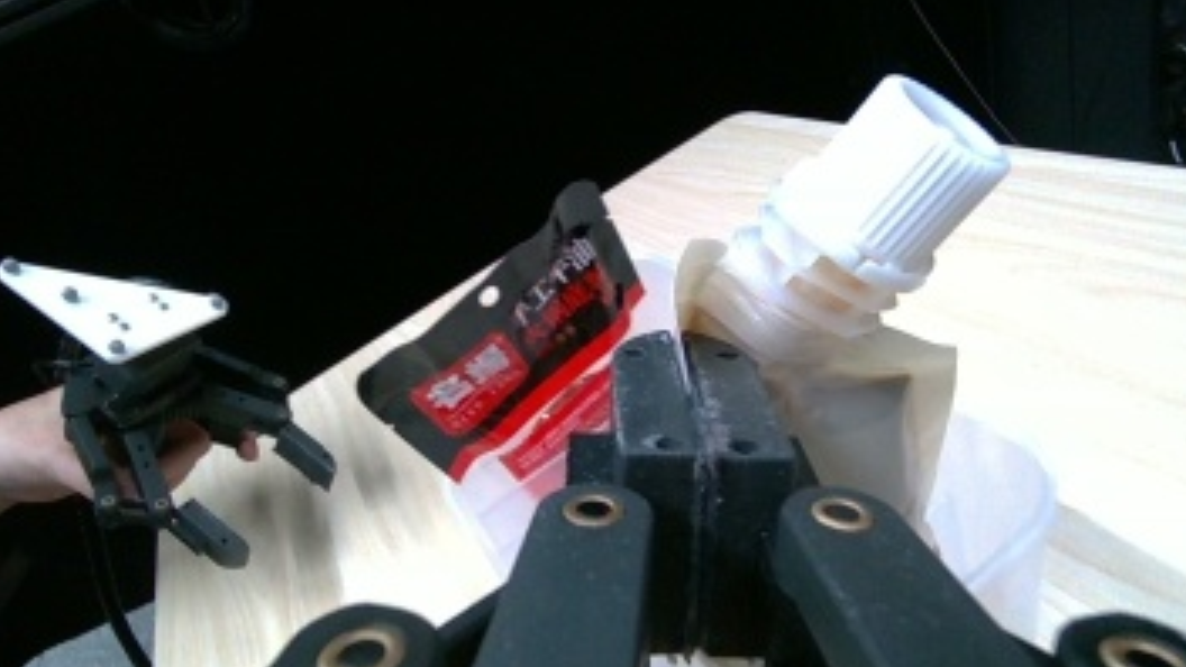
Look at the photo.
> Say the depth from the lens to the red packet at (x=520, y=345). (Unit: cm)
The depth of the red packet at (x=520, y=345) is 28.5 centimeters.
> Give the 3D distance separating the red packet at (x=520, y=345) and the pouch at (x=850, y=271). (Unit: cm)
The distance of the red packet at (x=520, y=345) from the pouch at (x=850, y=271) is about 20.4 centimeters.
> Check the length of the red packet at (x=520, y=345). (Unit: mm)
The maximum extent of the red packet at (x=520, y=345) is roughly 112 millimeters.
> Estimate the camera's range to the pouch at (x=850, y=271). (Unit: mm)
The z-distance from the camera to the pouch at (x=850, y=271) is 92 millimeters.
